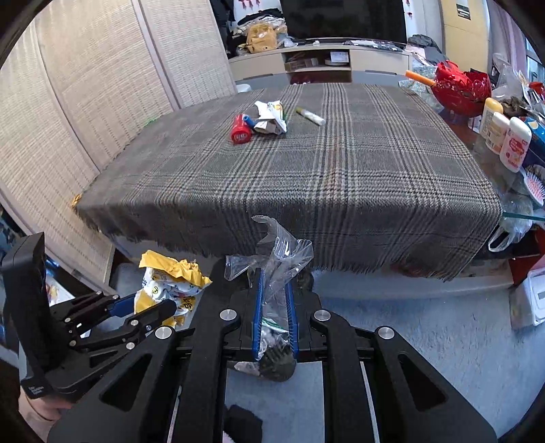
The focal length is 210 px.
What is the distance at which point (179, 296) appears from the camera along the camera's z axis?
0.19 m

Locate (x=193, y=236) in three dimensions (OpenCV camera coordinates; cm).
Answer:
(-14.1, 2.2, 36.0)

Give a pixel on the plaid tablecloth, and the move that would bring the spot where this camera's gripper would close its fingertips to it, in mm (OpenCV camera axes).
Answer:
(323, 177), offset (64, -95, 127)

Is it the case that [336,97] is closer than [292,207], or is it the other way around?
[292,207]

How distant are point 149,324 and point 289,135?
342 millimetres

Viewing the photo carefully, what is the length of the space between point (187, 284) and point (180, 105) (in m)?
0.96

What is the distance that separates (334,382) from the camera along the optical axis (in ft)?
0.15

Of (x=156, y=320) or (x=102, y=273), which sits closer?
(x=156, y=320)

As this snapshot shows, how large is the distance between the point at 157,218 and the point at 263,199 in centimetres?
21.5

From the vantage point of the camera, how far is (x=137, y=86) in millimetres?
626

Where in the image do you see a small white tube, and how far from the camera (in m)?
[310, 115], 0.363 m

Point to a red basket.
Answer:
(461, 88)

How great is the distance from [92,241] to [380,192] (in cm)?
92.0

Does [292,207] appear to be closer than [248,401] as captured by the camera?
Yes

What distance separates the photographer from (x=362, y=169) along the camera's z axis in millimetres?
251

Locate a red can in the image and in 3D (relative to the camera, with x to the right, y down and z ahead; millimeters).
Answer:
(240,131), at (-54, -162, 338)

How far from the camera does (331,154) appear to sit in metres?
0.28

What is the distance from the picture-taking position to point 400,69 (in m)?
1.01

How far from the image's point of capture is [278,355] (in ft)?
0.88

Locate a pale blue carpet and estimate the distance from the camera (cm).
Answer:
[425,340], 38.0 cm

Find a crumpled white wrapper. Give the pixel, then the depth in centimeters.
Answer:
(271, 117), 31.7 centimeters

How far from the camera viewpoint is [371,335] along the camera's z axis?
67mm

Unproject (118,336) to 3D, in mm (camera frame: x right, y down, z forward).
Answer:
(-113, 82, 106)
